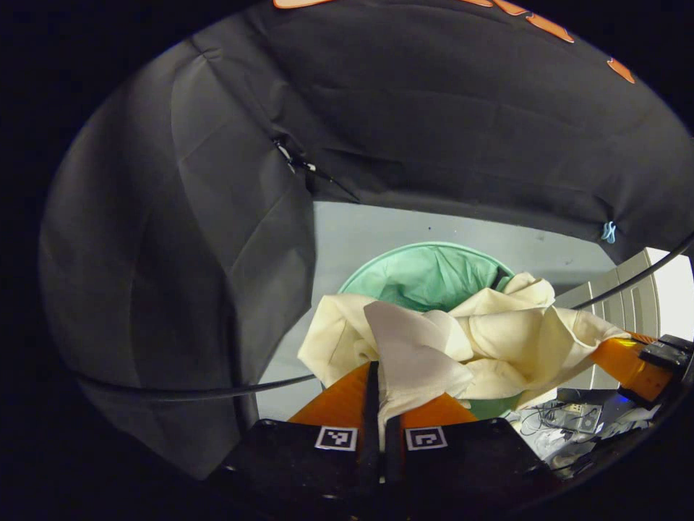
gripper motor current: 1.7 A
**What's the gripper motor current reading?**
1.7 A

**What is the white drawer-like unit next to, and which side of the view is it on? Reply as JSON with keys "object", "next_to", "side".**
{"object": "white drawer-like unit", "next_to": "dark fabric wall", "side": "right"}

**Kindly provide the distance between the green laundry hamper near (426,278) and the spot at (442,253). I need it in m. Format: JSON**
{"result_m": 0.104}

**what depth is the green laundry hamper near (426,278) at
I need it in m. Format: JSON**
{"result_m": 0.527}

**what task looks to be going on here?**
Handling cloth at a fabric bin

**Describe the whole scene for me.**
A gripper with orange fingers and black-and-white square markers is holding cream-colored cloth in front of a round green fabric bin. A second orange gripper at the right also seems to have hold of the cloth. The bin sits on a grey surface with dark fabric walls behind and to the left, and there's a white unit and some cables at the right.

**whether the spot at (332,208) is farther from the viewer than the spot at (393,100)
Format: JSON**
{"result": true}

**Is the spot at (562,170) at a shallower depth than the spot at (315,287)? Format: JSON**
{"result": true}

